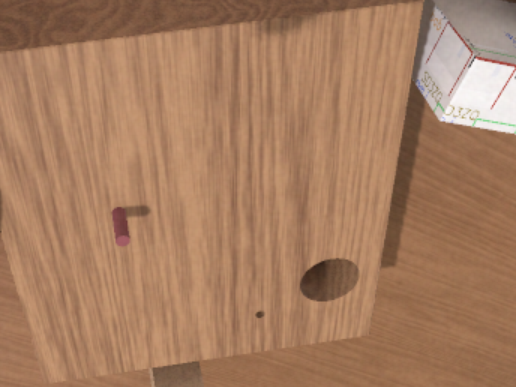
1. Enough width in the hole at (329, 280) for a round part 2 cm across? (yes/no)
yes
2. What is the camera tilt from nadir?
about 41 deg
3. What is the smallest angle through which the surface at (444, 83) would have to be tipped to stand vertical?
about 0 deg
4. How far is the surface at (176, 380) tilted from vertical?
about 0 deg
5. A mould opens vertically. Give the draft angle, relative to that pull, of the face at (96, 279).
about 90 deg
